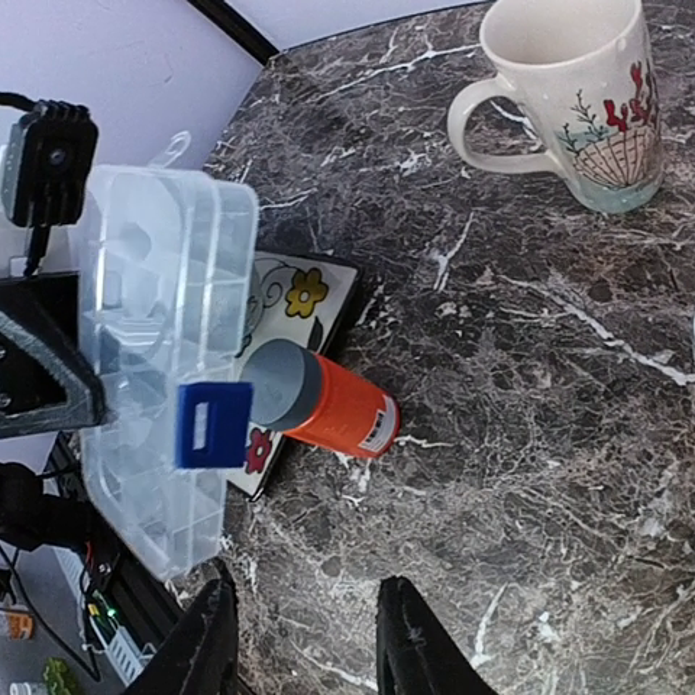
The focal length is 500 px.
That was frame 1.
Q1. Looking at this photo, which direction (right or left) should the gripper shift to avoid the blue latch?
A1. Right

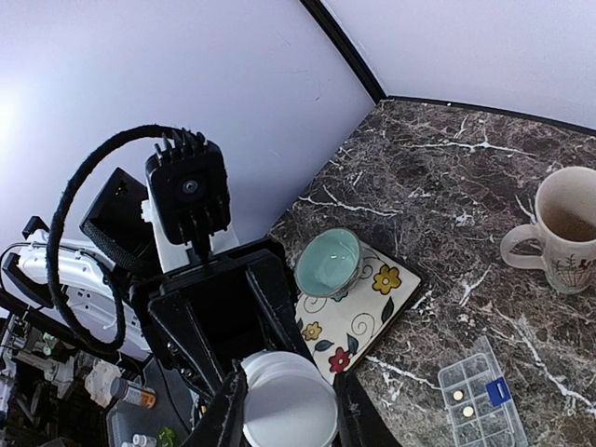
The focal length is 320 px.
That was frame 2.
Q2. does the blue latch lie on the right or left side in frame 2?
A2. Right

